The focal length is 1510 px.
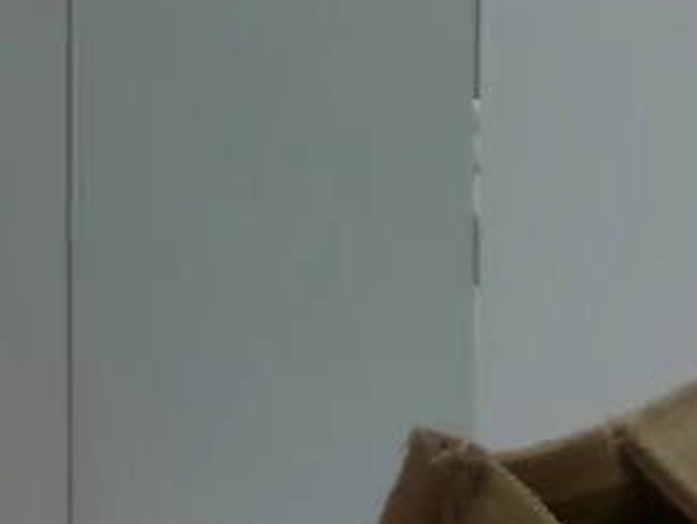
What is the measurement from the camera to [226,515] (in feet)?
2.40

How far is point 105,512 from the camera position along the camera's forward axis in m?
0.65

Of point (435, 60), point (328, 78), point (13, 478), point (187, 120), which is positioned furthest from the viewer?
point (435, 60)

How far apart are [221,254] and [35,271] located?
13.5cm

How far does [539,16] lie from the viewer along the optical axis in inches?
36.73

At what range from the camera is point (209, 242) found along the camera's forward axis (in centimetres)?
70.7

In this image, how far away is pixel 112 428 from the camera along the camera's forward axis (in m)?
0.65

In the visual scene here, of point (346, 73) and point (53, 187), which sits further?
point (346, 73)

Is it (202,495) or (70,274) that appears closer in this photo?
(70,274)

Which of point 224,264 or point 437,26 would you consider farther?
point 437,26

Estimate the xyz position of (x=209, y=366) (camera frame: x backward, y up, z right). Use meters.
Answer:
(-0.713, -0.049, -0.065)

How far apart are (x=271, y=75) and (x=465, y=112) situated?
22.6cm

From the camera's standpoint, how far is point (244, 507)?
74.6cm

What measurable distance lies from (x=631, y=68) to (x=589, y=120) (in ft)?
0.13

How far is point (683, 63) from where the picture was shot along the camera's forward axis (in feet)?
2.94

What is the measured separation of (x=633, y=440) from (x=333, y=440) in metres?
0.55

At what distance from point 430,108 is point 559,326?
157mm

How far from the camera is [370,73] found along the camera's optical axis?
32.84 inches

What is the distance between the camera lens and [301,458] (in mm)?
793

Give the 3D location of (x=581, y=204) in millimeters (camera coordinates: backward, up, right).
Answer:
(-933, 35, 138)

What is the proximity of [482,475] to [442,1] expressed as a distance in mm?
686

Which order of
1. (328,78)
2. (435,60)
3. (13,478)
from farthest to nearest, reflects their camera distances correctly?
(435,60)
(328,78)
(13,478)

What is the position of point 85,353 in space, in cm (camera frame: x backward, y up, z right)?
(-62.9, -3.9, -11.0)
